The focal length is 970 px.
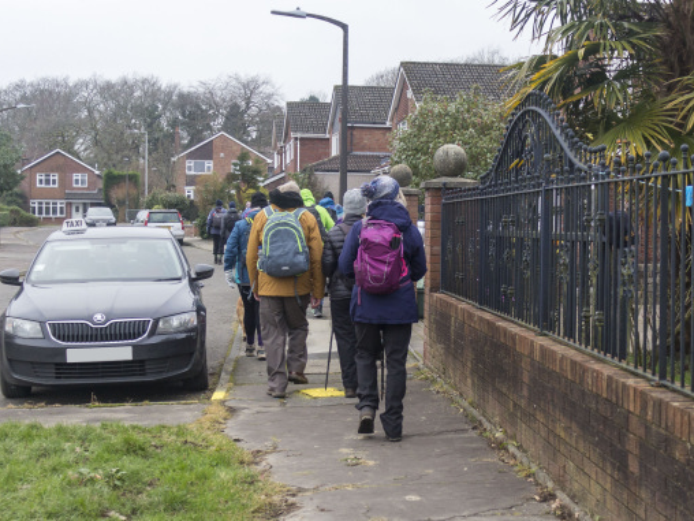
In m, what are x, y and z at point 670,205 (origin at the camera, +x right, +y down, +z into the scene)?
(1.44, -0.24, 4.27)

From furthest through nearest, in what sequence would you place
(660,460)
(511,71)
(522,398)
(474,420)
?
(511,71), (474,420), (522,398), (660,460)

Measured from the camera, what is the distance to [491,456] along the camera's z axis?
19.6 ft

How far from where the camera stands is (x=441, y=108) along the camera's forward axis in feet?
70.3

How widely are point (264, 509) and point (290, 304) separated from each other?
3428 millimetres

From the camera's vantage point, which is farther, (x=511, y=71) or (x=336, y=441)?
(x=511, y=71)

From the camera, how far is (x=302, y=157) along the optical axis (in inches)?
2319

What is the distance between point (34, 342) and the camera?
8065mm

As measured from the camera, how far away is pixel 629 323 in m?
4.67

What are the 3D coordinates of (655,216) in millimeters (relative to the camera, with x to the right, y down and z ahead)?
(1359, -193, 4227)

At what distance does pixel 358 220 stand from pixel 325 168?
129ft

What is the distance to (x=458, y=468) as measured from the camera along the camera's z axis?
5695mm

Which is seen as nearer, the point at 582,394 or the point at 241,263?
the point at 582,394

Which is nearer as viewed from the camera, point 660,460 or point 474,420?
point 660,460

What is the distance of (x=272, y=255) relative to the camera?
7953 millimetres

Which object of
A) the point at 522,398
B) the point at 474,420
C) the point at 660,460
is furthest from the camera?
the point at 474,420

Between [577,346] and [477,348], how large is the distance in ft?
6.30

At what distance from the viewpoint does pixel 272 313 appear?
8220mm

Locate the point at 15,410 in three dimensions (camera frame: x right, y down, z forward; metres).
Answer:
(-2.61, 1.19, 7.84)

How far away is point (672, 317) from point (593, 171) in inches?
43.7

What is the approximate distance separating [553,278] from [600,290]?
0.71 metres

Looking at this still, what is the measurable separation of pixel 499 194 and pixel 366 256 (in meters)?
1.13

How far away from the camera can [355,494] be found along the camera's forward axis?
5154mm
